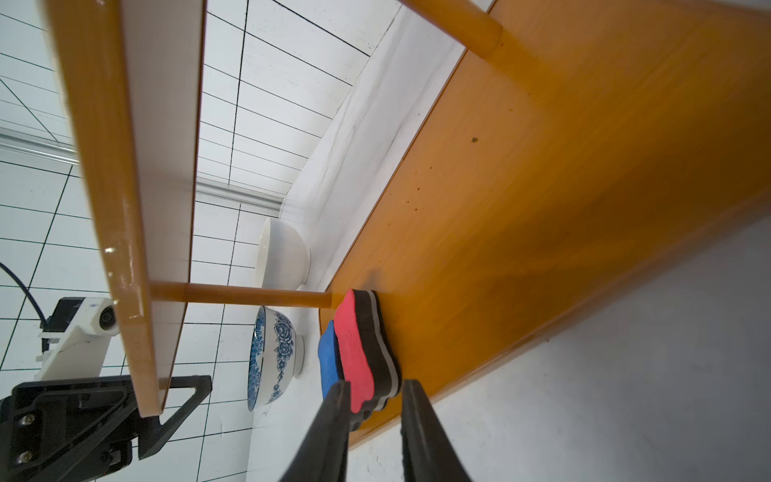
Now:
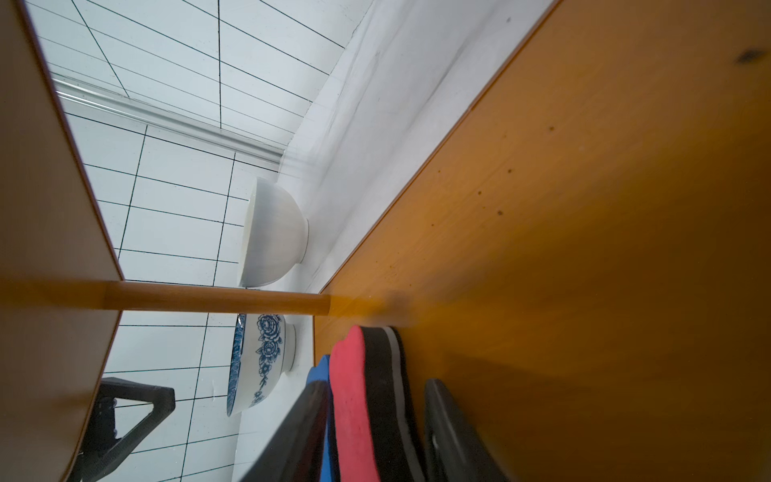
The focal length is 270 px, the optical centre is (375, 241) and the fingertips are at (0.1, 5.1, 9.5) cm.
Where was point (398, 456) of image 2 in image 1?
[376, 349]
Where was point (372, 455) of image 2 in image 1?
[364, 356]
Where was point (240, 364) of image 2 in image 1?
[262, 360]
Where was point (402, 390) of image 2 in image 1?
[378, 320]
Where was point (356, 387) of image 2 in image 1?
[351, 322]
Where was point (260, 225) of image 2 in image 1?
[273, 251]
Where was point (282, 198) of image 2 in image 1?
[289, 230]
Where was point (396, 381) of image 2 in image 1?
[374, 315]
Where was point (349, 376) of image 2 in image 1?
[347, 318]
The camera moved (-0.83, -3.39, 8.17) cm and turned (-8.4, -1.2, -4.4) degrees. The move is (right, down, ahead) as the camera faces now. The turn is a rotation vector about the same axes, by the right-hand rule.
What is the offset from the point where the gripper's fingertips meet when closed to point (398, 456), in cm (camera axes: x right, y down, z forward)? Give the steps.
In image 1: (376, 349)
Lens distortion: small
Without the rotation = (376, 349) rotated by (8.4, 1.2, 4.4) degrees = (375, 305)
Parallax in y = 305 - 456 = -151 px
Pixels from centre = 305 - 241 = 64 px
Depth = (focal length × move down - pixels from centre × move ahead) / parallax = (270 × (-3.39) - 64 × 8.17) / (-151) = (-915.3 - 522.88) / (-151) = -1438.18 / (-151) = 9.5 cm
Right of the camera ≈ 0.8 cm
Down from the camera ≈ 7.1 cm
Offset = (right, down, depth) - fingertips = (0.8, 7.1, 9.5) - (0.1, 5.1, 9.5) = (0.7, 2.0, 0.0) cm
Between the fingers? no
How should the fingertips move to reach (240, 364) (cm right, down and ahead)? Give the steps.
In image 1: (262, 360)
Lens distortion: small
Without the rotation = (262, 360) rotated by (8.4, 1.2, 4.4) degrees = (267, 306)
Parallax in y = 306 - 364 = -58 px
Pixels from centre = 306 - 241 = 65 px
Depth = (focal length × move down - pixels from centre × move ahead) / parallax = (270 × (-3.39) - 65 × 8.17) / (-58) = (-915.3 - 531.05) / (-58) = -1446.35 / (-58) = 24.9 cm
Right of the camera ≈ -12.4 cm
Down from the camera ≈ 10.7 cm
Offset = (right, down, depth) - fingertips = (-12.4, 10.7, 24.9) - (0.1, 5.1, 9.5) = (-12.5, 5.6, 15.4) cm
Between the fingers? no
